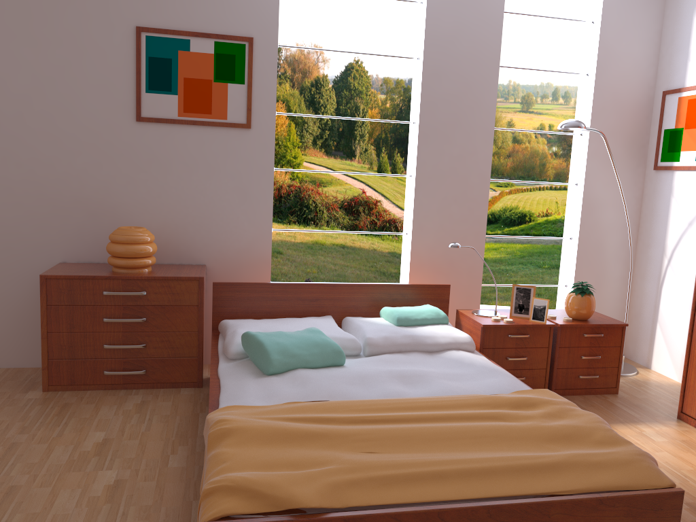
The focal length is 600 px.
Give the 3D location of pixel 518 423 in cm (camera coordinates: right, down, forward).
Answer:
(62, 59, 218)

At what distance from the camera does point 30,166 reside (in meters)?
3.35

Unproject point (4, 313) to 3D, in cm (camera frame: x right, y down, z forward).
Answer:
(-196, 30, 343)

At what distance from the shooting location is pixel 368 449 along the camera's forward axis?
1.95 m

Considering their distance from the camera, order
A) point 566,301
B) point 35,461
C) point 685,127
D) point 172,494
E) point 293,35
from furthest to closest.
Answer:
point 293,35, point 685,127, point 566,301, point 35,461, point 172,494

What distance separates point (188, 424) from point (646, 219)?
3262 millimetres

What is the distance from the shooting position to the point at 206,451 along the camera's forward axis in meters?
2.00

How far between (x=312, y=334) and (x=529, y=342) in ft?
4.21

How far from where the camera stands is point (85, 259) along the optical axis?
348 cm

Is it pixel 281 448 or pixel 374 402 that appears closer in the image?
pixel 281 448

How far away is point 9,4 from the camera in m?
3.21

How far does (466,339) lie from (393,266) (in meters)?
2.89

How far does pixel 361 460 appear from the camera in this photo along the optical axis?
1847mm

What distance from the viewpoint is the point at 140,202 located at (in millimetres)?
3494

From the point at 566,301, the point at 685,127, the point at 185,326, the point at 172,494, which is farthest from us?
the point at 685,127

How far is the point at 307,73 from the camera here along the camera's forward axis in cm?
561

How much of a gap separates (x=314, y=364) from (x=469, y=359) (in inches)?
31.2

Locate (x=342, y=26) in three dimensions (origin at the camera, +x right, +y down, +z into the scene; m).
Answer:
(-0.05, -2.18, 5.62)

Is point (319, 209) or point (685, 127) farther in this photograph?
point (319, 209)

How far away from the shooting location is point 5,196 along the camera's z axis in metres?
3.34

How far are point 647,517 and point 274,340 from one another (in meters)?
1.61

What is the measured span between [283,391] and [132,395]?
3.72ft

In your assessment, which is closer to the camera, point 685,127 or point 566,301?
point 566,301
